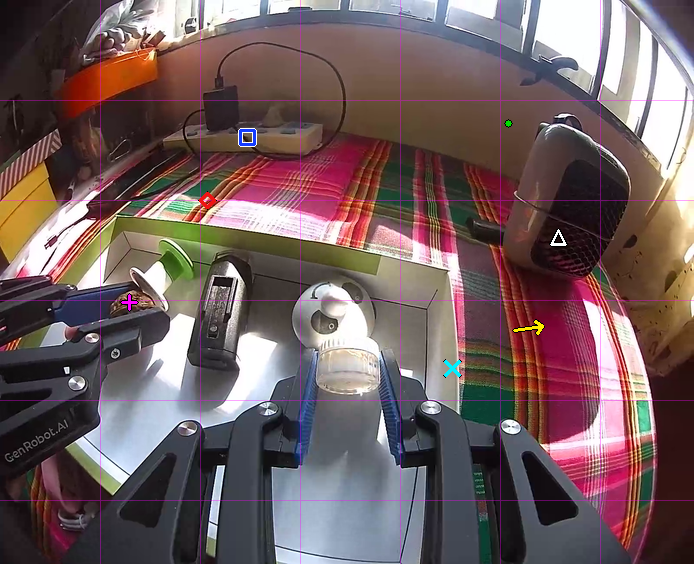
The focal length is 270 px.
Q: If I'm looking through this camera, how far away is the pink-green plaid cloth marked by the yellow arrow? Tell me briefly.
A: It's about 161 millimeters away.
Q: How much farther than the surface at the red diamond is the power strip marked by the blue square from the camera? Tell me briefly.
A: My estimate is 71 millimeters.
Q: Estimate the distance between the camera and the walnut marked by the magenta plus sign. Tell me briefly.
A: Maybe 107 millimeters.
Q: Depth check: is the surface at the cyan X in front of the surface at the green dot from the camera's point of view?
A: Yes
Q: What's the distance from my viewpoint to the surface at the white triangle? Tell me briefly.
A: 156 millimeters, roughly.
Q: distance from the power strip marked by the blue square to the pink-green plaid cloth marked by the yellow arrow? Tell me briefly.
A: Roughly 384 millimeters in a straight line.
